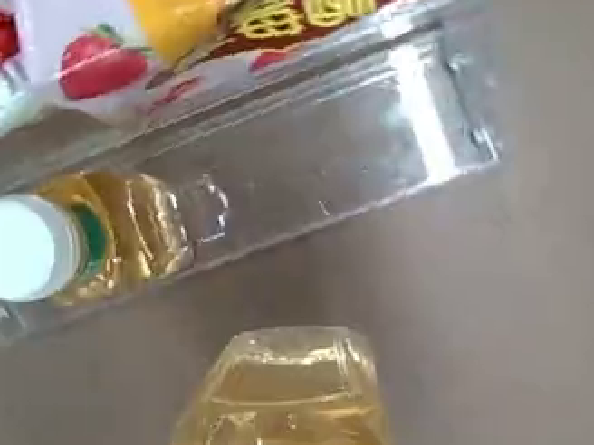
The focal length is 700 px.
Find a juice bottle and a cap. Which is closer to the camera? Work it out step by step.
Juice bottle: pixel (98, 234), depth ≈ 30.0 cm
Cap: pixel (19, 243), depth ≈ 26.0 cm
Comparison: 26.0 < 30.0
Answer: cap
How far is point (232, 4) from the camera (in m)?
0.229
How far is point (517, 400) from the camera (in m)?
0.425
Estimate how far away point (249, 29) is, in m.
0.267
